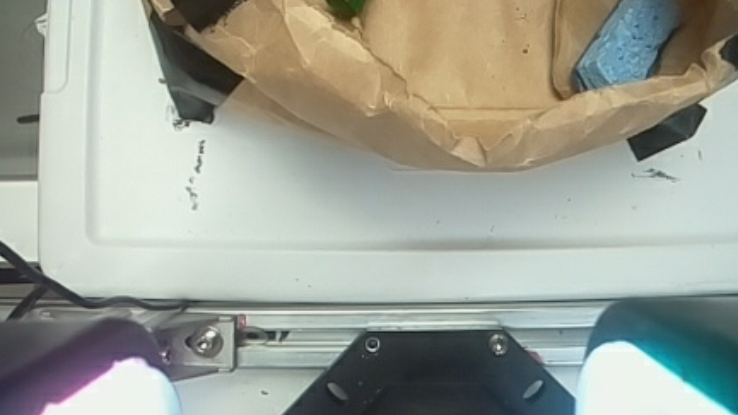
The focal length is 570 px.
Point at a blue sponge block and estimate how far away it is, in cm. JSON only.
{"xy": [620, 57], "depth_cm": 26.3}
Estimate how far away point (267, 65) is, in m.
0.179
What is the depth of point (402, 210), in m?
0.285
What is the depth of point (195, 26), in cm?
18.1
